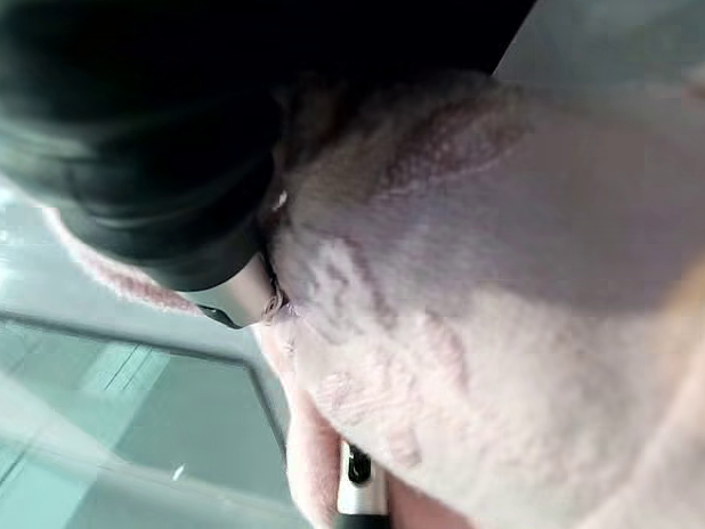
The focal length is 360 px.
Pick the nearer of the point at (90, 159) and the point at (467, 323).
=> The point at (90, 159) is closest.
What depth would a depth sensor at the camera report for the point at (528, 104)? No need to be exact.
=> Approximately 4in.
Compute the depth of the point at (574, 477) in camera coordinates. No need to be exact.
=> 4in from the camera.
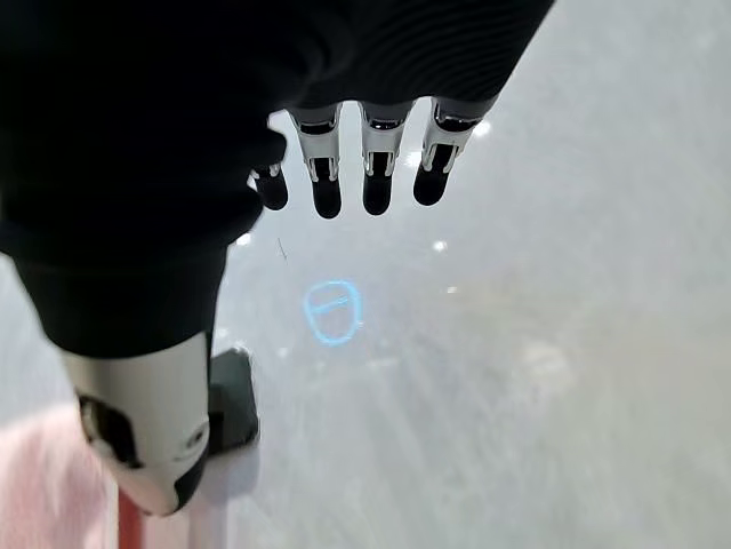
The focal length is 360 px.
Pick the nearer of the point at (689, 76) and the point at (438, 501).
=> The point at (438, 501) is closest.
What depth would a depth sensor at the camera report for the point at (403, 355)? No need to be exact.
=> Approximately 10in.
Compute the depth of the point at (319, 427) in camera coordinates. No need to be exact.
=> 10in from the camera.
